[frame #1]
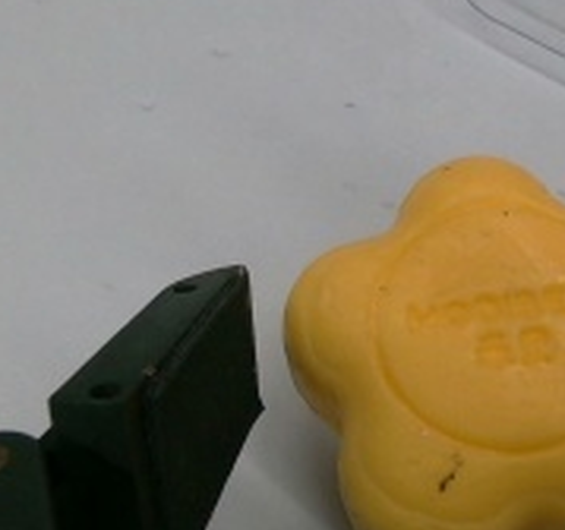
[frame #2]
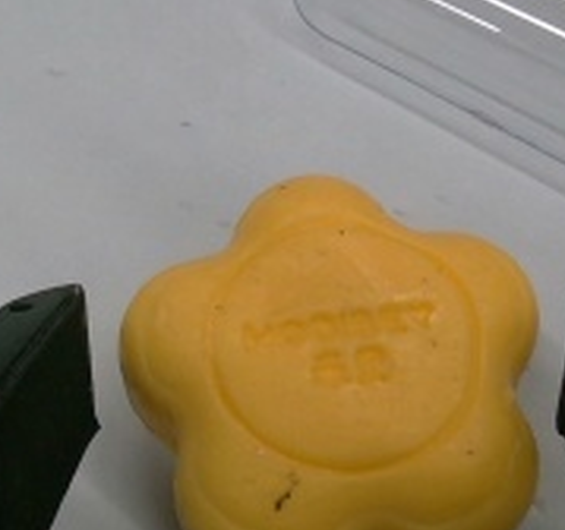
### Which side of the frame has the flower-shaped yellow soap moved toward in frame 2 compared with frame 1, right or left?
Left.

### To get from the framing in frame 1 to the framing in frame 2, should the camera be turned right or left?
Right.

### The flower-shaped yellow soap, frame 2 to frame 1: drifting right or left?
Right.

